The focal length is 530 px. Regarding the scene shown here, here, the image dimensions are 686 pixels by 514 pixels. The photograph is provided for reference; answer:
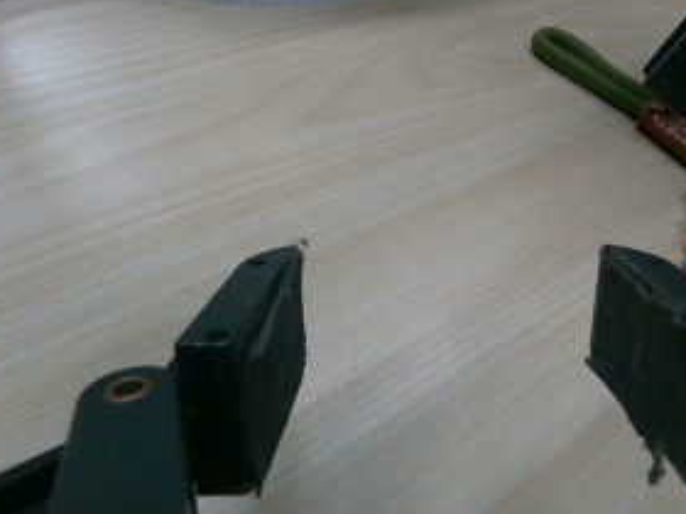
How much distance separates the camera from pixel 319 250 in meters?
0.157

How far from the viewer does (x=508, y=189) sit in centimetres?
18.0

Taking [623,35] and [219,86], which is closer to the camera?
[219,86]

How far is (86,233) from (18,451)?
0.059 meters

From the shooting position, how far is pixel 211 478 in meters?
0.073

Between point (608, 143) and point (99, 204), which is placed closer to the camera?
point (99, 204)

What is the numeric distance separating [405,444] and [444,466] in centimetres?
1.0

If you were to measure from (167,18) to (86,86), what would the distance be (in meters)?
0.054

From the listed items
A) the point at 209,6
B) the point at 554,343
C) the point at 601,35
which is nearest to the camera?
the point at 554,343

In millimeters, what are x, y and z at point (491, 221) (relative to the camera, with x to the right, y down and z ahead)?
(49, -12, 170)

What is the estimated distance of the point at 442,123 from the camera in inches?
7.89

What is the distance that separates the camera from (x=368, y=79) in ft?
0.699

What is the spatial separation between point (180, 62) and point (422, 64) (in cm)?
9.7

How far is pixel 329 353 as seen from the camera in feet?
0.447

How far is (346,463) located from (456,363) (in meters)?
0.038

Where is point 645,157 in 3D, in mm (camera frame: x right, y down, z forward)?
(122, -40, 200)

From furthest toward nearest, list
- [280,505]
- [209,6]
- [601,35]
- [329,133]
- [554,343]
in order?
[601,35] → [209,6] → [329,133] → [554,343] → [280,505]

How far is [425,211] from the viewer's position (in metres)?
0.170

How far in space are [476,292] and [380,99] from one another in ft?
0.307

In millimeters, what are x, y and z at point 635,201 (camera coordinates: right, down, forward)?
(107, -20, 183)

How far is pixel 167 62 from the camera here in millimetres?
208

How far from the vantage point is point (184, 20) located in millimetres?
227

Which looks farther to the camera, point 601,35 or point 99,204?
point 601,35
